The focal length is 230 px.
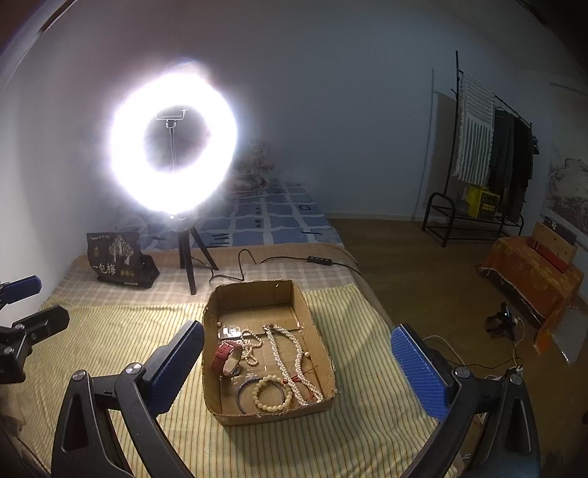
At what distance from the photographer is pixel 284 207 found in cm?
112.1

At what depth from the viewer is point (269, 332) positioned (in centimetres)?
39.5

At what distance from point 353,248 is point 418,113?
1.403 metres

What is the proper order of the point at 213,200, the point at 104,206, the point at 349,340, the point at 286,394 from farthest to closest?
the point at 213,200 → the point at 104,206 → the point at 349,340 → the point at 286,394

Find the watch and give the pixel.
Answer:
[226, 359]

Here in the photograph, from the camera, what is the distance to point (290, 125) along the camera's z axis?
1514mm

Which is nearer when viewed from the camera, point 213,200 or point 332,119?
point 213,200

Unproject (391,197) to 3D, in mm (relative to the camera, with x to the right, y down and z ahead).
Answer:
(874, -534, 1907)

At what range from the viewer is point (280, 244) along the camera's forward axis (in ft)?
2.386

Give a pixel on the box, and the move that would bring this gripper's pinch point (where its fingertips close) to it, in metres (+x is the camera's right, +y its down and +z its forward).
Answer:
(308,326), offset (0.020, 0.084, 0.246)

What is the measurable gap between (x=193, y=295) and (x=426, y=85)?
2.315 meters

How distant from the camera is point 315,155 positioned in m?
1.658

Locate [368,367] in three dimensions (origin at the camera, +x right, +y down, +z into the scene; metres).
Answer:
(0.125, 0.193, 0.343)

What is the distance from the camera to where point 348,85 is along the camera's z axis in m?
1.369

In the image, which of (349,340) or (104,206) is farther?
(104,206)

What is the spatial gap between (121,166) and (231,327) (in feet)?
1.364

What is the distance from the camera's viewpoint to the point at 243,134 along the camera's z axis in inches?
59.10

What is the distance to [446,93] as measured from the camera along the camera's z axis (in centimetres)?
136.7

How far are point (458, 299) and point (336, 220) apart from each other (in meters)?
1.184
